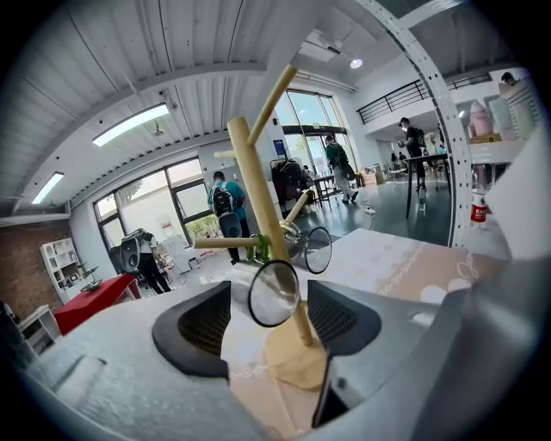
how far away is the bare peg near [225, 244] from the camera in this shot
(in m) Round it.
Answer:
Approx. 0.1 metres
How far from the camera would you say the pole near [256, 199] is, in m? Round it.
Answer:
Approx. 0.1 metres
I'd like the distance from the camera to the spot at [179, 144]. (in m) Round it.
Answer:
Approx. 2.5 metres
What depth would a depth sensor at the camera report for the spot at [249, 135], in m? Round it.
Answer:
Approx. 0.1 metres
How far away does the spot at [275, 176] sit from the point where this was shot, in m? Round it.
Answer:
Approx. 3.2 metres
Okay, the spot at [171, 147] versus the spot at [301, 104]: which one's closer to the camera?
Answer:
The spot at [171, 147]
